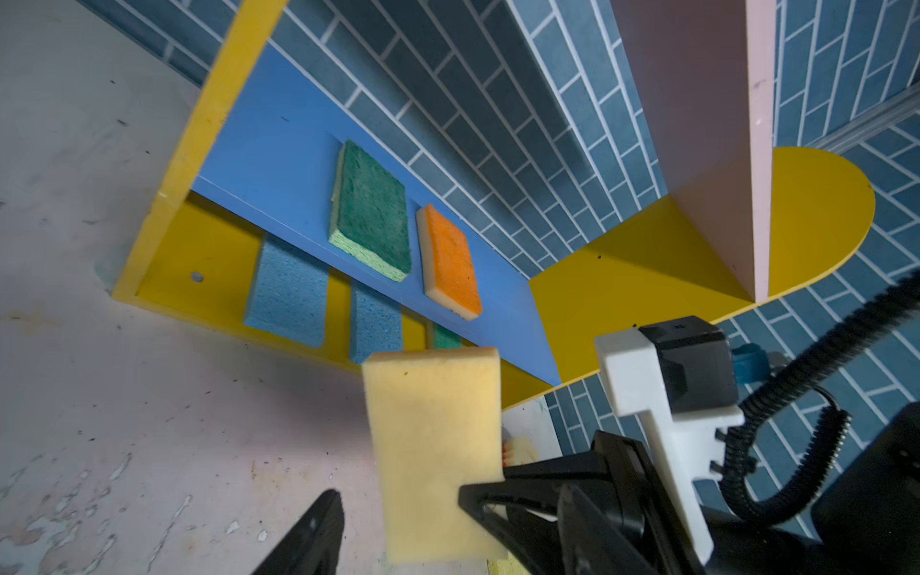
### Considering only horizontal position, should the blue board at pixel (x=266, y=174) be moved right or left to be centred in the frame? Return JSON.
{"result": "right"}

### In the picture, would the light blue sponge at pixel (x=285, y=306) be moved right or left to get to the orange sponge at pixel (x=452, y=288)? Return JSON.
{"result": "right"}

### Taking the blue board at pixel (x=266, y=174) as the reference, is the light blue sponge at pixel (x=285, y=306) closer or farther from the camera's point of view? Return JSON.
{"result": "farther"}

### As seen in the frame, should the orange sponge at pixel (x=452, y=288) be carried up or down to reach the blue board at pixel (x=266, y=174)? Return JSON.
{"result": "up"}

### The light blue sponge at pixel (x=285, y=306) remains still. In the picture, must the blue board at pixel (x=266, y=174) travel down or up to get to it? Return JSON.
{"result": "down"}

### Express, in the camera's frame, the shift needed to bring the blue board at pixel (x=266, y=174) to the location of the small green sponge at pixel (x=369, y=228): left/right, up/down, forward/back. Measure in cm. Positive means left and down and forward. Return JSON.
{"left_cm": -6.3, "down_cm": 2.8, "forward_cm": 3.2}

